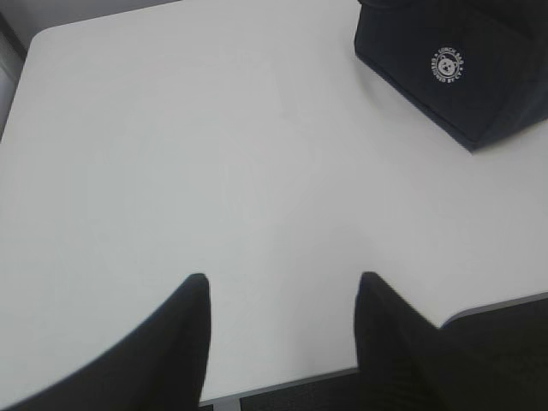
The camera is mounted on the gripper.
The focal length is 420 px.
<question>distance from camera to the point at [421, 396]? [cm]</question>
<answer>7 centimetres from the camera.</answer>
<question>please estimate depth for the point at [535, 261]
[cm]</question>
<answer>It's 35 centimetres away.</answer>
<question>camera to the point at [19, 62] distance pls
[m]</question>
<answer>Roughly 0.65 metres from the viewpoint.</answer>
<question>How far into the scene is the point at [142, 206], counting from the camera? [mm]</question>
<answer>435 millimetres, roughly.</answer>
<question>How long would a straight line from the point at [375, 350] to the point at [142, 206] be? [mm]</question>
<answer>Close to 372 millimetres.</answer>
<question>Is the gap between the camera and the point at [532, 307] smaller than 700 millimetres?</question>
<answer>Yes</answer>
